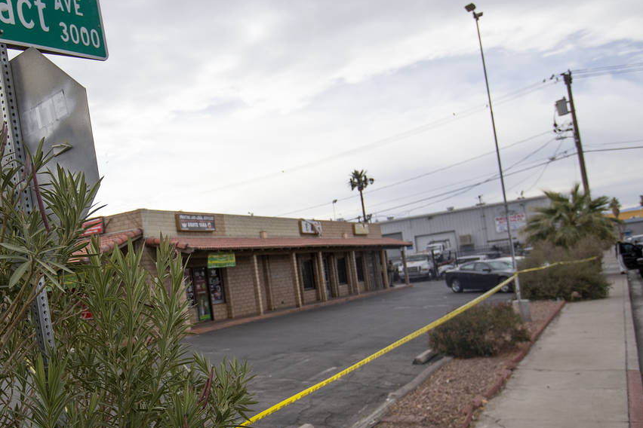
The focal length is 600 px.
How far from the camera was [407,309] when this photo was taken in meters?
22.6

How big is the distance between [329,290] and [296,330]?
578 inches

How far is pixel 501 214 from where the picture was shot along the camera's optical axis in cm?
6279

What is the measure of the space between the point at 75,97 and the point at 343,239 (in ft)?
104

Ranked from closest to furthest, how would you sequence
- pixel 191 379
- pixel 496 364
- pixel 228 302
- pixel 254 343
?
1. pixel 191 379
2. pixel 496 364
3. pixel 254 343
4. pixel 228 302

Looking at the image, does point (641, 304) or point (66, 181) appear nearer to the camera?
point (66, 181)

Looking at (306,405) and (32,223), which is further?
(306,405)

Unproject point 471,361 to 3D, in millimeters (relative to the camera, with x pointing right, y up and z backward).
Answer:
(2506, -2479, -10566)

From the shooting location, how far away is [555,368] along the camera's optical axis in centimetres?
990

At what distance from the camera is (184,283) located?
2.33 m

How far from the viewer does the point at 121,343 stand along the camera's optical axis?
208 cm

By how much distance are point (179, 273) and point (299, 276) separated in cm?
2686

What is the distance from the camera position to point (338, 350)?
44.7ft

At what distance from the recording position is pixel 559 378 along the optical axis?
30.2 feet

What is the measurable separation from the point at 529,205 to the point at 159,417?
221ft

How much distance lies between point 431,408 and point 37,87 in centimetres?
655

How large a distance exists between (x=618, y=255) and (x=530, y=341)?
22.4m

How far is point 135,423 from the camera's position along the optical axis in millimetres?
2048

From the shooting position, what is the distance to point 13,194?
1.96m

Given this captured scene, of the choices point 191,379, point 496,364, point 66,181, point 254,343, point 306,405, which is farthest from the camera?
point 254,343

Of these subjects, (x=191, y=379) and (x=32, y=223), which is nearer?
(x=32, y=223)

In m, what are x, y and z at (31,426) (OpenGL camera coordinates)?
(-0.97, -0.71, -1.99)

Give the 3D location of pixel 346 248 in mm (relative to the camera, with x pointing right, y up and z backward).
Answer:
(1350, -1871, -33516)
